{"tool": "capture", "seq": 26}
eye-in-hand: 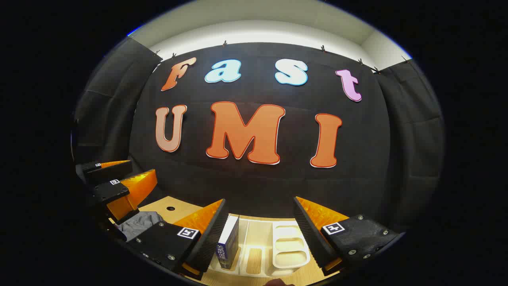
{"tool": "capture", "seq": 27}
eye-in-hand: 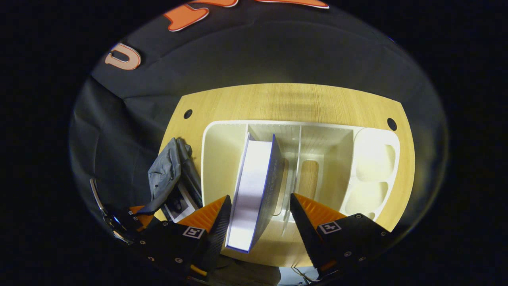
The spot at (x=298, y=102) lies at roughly 35.4 centimeters from the camera.
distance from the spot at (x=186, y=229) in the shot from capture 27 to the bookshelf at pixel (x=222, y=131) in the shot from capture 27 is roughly 18.6 centimeters
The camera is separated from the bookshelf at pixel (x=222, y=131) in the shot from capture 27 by 22.0 centimeters.
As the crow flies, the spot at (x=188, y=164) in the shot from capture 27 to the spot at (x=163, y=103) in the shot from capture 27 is 59.0 centimeters.
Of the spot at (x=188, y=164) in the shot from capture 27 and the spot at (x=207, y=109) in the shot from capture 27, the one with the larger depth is the spot at (x=207, y=109) in the shot from capture 27.
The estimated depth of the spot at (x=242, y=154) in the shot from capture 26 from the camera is 60.4 centimeters.
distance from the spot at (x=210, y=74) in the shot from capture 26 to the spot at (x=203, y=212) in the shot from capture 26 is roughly 81.3 centimeters
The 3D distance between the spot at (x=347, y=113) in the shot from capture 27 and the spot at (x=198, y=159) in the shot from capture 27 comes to 51.5 centimeters.
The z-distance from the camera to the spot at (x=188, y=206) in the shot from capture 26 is 63.9 centimeters.
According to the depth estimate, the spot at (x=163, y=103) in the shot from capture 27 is 63.5 centimeters from the camera.
